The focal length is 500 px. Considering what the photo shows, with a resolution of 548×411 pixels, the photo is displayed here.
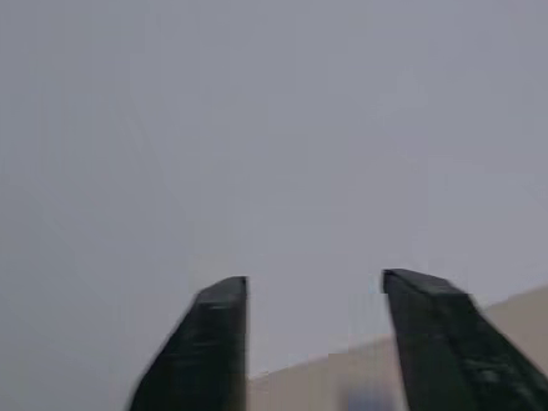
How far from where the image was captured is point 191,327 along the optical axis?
0.075 metres

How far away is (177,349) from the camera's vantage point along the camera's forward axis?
0.071 m

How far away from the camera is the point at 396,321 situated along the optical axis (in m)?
0.094

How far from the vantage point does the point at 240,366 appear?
0.072 meters

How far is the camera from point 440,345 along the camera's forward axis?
73mm

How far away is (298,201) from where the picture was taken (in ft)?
2.198

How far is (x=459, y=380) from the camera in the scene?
0.068 metres
